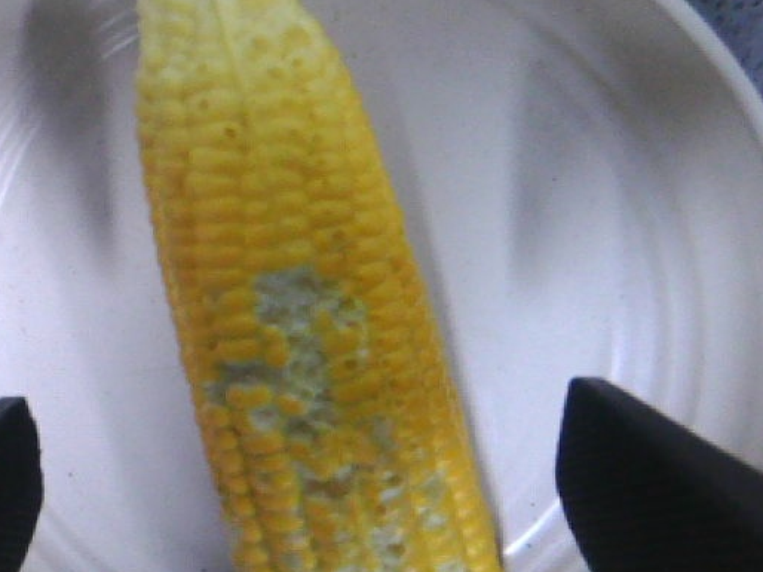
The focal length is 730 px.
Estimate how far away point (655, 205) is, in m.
0.144
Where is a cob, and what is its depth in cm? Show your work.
Position in the image: (330, 415)
Opposite edges: (174, 321), (412, 258)
Size in pixels = sqrt((412 - 174)^2 + (321 - 258)^2) = 246 px
Actual size: about 4.2 cm
Depth = focal length * actual size / size in pixels = 730 * 4.2 / 246 = 12.5 cm
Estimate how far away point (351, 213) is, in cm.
11.6
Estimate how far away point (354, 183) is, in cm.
11.7
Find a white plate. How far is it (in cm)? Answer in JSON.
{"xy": [587, 156], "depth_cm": 14.8}
